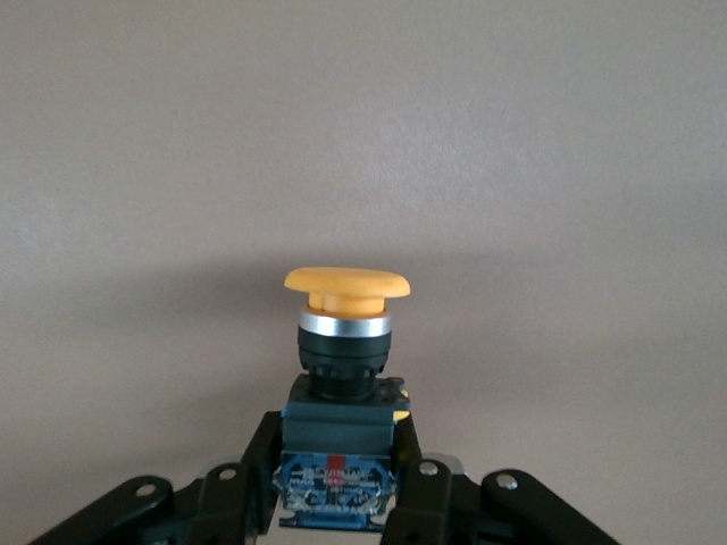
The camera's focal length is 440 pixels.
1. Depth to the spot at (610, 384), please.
222 millimetres
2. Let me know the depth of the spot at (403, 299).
216 millimetres
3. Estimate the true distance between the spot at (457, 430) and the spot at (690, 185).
165 millimetres
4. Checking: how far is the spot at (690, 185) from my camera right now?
210 millimetres
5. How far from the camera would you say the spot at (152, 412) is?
223 millimetres
